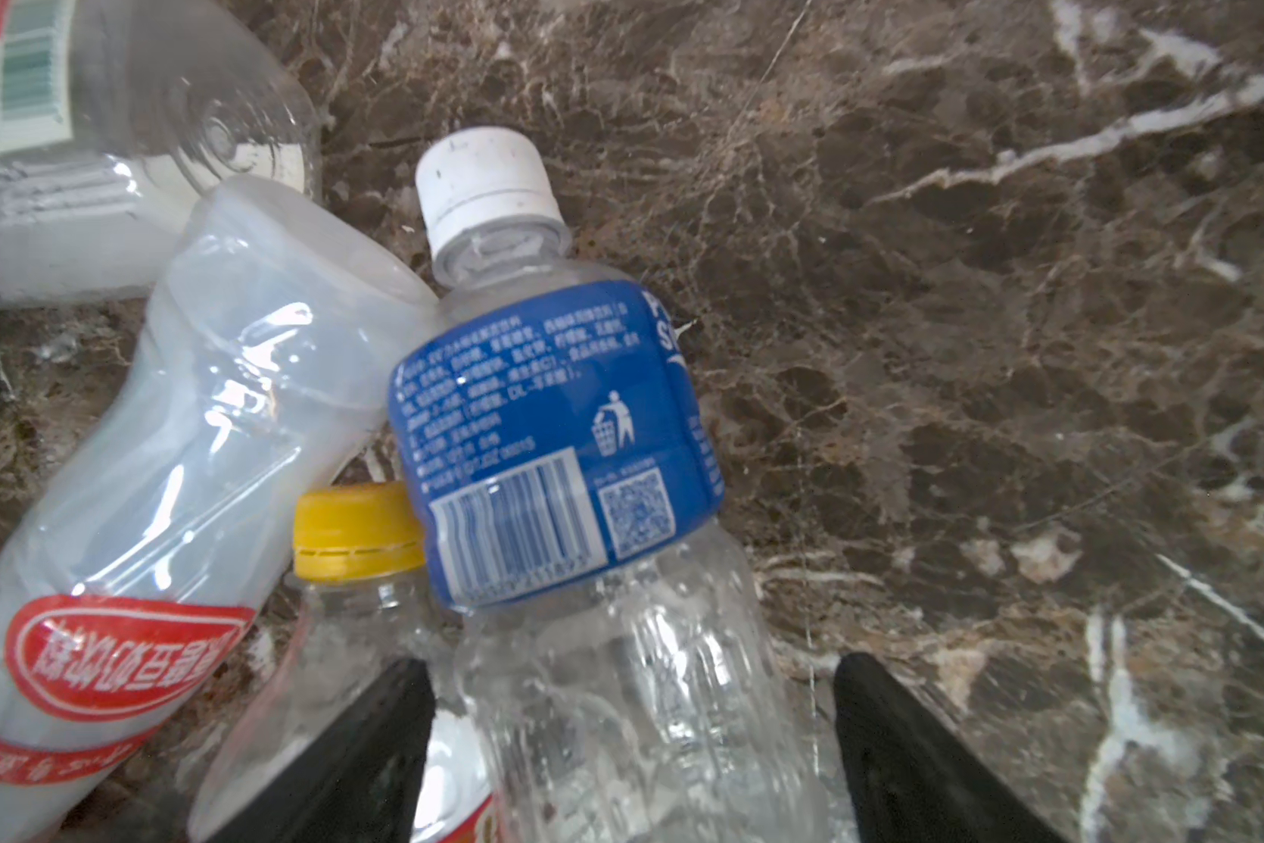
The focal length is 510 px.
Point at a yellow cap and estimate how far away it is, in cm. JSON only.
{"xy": [358, 528], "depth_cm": 11.1}
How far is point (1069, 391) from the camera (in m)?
0.134
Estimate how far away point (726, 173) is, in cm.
14.8
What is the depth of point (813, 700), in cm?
13.6
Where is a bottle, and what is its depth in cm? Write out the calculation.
Location: (621, 686)
Edges: (429, 560), (718, 468)
Size in the image = √((718 − 429)² + (560 − 468)²) = 303 px
Real size ≈ 5.6 cm
Depth = focal length × real size / size in the image = 510 × 5.6 / 303 = 9.4 cm
